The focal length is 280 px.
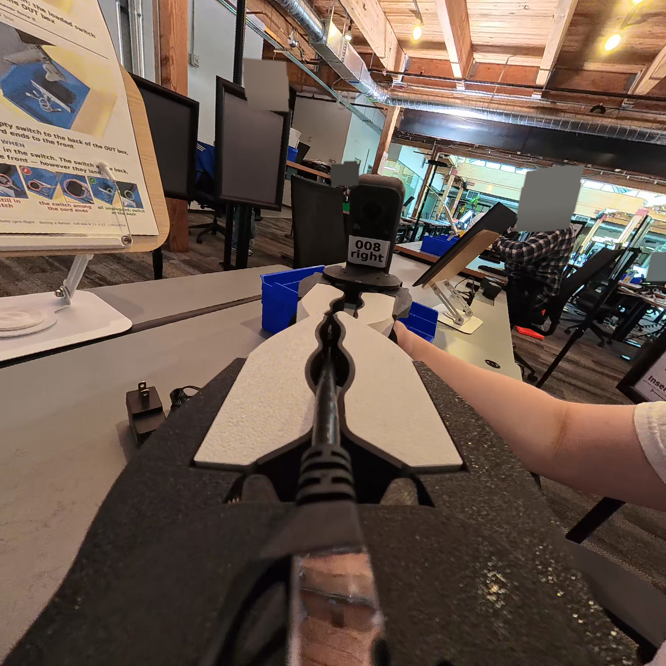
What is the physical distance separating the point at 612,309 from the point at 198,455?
5399 mm

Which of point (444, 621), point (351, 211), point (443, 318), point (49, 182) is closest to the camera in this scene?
point (444, 621)

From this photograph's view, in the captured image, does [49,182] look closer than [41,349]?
Yes

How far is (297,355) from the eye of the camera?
0.322ft

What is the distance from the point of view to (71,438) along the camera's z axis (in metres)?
0.260

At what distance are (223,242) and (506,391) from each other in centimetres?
394.5

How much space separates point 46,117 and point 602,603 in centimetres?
86.5

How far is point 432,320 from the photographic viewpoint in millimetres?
568

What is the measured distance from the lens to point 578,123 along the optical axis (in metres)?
4.277

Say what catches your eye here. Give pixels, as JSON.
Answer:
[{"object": "black ethernet cord", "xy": [326, 414]}]

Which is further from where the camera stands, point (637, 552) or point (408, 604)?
point (637, 552)

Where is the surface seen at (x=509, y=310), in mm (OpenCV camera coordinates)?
(1321, -170, 2097)

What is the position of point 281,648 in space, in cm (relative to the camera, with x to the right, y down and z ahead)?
(-0.7, 4.2, 3.7)

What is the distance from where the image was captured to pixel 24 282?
1.768 meters

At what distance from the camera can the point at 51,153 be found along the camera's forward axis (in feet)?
0.995

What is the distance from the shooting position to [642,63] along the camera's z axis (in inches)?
144.80

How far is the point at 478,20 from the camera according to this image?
12.785 ft

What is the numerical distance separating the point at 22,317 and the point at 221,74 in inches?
233.29
